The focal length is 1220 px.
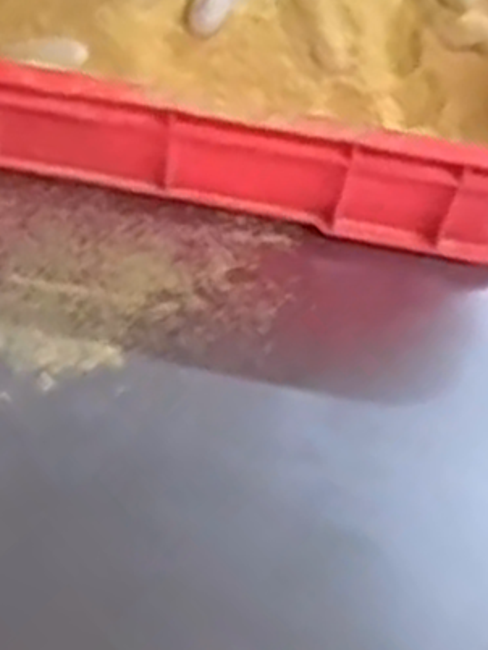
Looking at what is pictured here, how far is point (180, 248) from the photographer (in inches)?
31.87

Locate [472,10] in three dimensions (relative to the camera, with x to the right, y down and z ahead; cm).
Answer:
(15.3, -21.2, 85.5)

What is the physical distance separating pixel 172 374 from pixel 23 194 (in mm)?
171

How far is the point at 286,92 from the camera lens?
0.837m

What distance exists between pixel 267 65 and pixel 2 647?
0.427 meters

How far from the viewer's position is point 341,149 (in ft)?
2.445

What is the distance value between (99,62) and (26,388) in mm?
225

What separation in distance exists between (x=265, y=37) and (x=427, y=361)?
25.2 centimetres

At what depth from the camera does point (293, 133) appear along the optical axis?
742mm

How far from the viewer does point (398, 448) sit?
0.744 metres

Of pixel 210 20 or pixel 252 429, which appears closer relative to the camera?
pixel 252 429

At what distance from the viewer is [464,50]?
859 mm

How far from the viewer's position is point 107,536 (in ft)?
2.272

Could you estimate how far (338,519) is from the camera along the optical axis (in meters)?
0.721

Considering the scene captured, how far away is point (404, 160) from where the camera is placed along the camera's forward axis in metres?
0.744

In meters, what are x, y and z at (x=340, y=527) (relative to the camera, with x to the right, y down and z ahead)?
(0.056, 0.119, 0.719)

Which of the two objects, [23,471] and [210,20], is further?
[210,20]

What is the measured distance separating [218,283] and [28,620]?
10.03 inches

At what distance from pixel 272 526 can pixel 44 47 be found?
34.9cm

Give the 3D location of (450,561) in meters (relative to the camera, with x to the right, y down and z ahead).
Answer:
(0.119, 0.137, 0.713)
